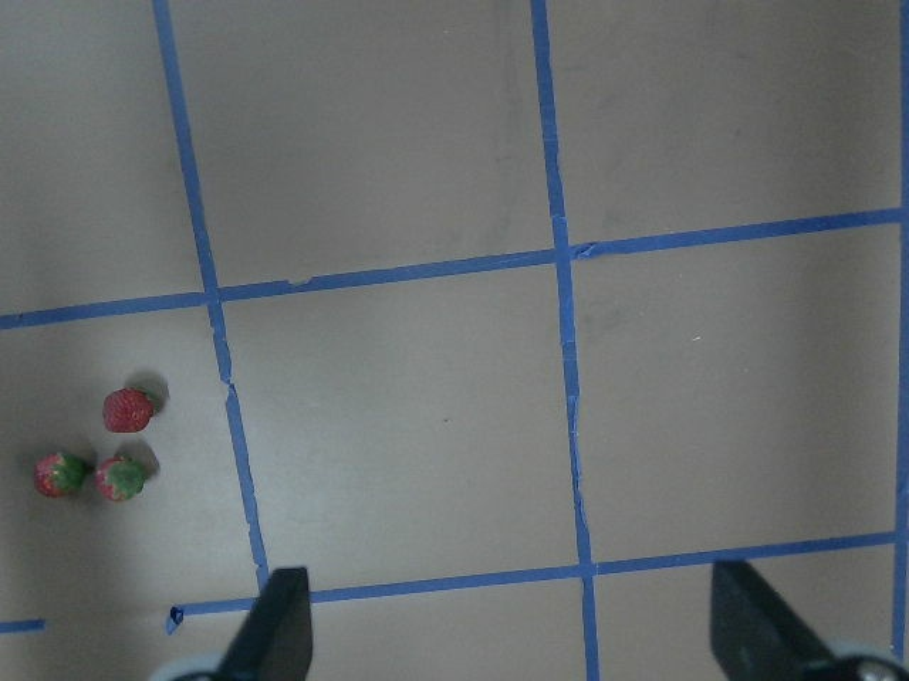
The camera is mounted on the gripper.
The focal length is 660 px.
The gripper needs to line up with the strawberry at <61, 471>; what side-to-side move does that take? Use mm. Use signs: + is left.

+290

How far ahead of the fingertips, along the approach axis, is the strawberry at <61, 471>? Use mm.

288

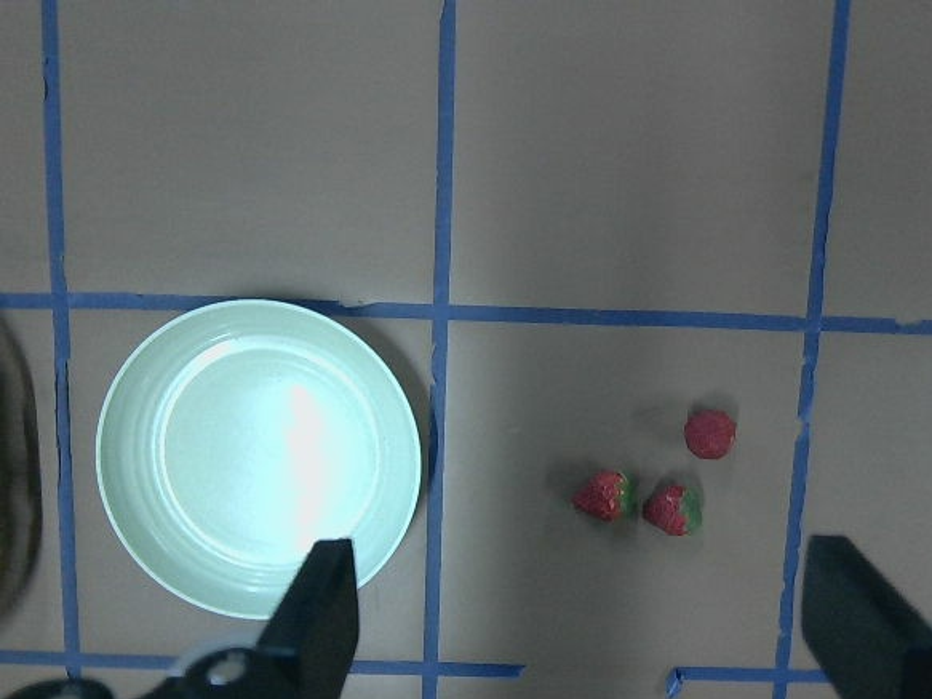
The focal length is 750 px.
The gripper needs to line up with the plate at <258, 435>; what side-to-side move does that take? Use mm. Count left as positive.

+186

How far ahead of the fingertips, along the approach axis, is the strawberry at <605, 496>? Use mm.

286

